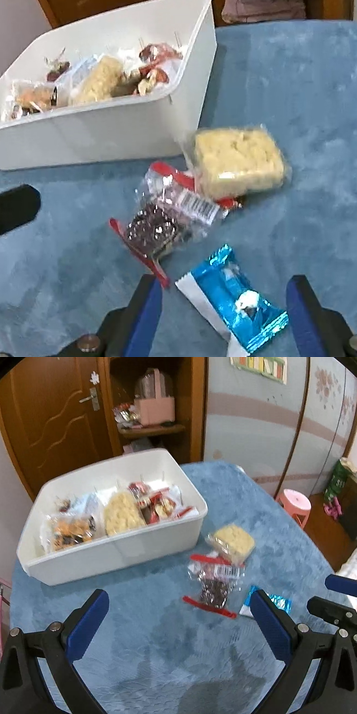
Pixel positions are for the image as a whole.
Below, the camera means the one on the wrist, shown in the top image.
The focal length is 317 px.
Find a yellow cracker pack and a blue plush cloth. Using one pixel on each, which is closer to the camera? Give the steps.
Yellow cracker pack: at (241, 160), depth ≈ 24.5 cm
Blue plush cloth: at (326, 154), depth ≈ 27.7 cm
Compare the depths: 24.5 < 27.7
Answer: yellow cracker pack
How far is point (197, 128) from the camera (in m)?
0.33
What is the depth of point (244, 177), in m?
0.24
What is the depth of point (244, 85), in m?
0.35
